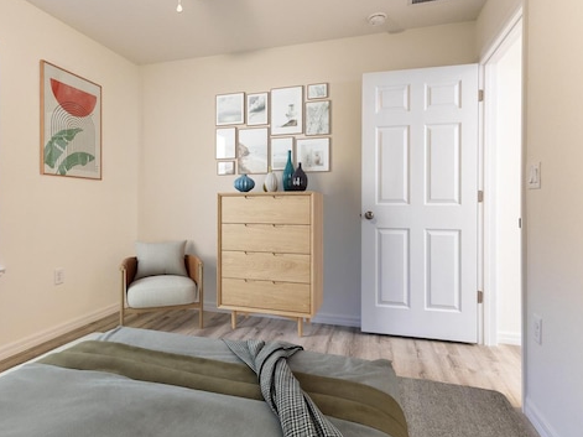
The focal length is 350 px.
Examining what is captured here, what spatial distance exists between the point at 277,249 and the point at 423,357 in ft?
4.17

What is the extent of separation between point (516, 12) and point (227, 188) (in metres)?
2.50

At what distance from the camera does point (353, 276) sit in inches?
124

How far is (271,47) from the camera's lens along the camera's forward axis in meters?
3.26

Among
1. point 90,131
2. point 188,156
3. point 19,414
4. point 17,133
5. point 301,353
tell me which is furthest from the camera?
point 188,156

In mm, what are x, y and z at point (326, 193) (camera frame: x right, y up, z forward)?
(300, 228, 3176)

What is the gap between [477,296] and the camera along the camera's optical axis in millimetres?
2752

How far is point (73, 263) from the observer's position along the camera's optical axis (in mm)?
2828

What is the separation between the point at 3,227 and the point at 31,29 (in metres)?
1.49

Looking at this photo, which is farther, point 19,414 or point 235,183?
point 235,183

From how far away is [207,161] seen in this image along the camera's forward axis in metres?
3.45

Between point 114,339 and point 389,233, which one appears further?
point 389,233

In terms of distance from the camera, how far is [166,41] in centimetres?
308

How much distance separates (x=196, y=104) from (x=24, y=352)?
257 centimetres

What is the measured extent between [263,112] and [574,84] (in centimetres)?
235

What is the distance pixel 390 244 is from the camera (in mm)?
2871

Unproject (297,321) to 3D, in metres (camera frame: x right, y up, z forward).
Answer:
(0.04, -0.86, 2.96)

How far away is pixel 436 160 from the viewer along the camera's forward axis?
2782mm

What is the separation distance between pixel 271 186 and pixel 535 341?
1963mm

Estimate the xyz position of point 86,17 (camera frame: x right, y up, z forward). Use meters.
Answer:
(-1.66, 1.61, 2.63)

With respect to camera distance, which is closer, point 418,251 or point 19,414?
point 19,414

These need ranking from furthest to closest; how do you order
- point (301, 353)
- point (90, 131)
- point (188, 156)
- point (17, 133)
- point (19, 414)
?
point (188, 156) → point (90, 131) → point (17, 133) → point (301, 353) → point (19, 414)

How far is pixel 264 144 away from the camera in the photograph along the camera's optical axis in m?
3.29
